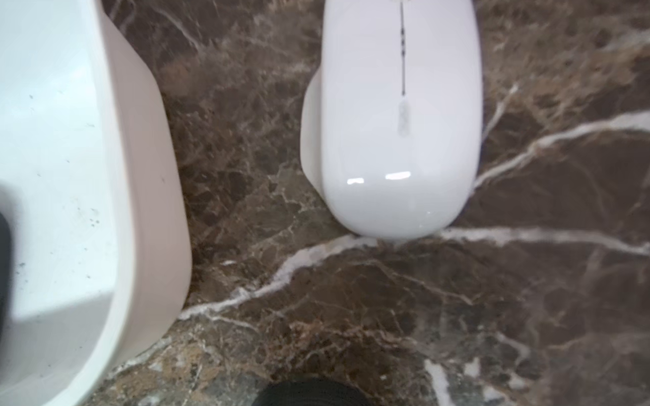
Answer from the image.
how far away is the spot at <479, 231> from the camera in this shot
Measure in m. 0.149 metres.
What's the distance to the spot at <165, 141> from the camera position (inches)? 5.7 inches.
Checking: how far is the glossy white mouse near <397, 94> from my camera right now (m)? 0.127 metres.
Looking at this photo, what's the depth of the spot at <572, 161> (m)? 0.152 metres.
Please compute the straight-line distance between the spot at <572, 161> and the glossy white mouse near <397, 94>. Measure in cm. 7.9 centimetres.
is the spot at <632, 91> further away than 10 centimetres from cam Yes.
